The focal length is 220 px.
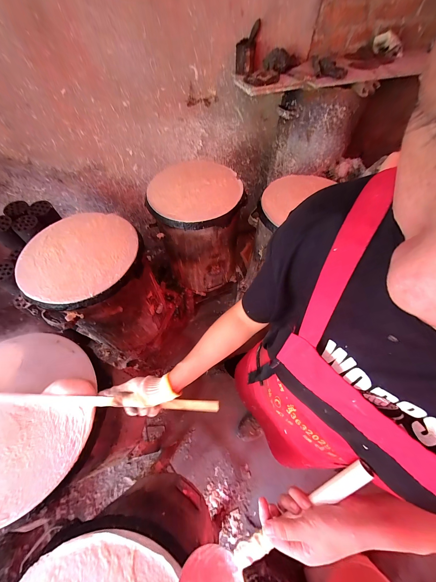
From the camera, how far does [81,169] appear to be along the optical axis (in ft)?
4.020

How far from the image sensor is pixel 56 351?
533mm

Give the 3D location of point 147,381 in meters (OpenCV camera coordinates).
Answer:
(-0.151, 0.190, 0.446)

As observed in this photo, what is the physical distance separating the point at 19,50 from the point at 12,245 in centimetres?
71.3

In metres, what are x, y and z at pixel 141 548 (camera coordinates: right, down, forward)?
(-0.136, 0.451, 0.362)

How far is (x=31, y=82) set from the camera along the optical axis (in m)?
0.865

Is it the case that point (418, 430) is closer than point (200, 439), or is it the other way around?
point (418, 430)

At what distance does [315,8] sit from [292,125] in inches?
26.33

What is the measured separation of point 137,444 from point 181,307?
767 mm

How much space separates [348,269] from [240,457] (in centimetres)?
130.4

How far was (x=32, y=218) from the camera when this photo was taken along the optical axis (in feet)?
3.001

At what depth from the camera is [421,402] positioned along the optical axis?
201 mm

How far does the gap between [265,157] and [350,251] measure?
1.671 meters

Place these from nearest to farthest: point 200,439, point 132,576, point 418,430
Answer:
1. point 418,430
2. point 132,576
3. point 200,439

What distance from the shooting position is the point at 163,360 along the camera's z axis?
1474 millimetres

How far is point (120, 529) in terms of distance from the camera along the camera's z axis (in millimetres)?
376

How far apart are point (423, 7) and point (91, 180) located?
2020 mm

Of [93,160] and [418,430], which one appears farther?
[93,160]

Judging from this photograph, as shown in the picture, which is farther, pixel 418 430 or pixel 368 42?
pixel 368 42

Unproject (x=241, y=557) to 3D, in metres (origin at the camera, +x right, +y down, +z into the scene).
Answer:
(0.032, 0.381, 0.301)

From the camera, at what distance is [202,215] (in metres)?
0.819

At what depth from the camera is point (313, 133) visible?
3.658ft

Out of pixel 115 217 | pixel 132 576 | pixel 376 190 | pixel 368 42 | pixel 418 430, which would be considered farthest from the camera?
pixel 368 42
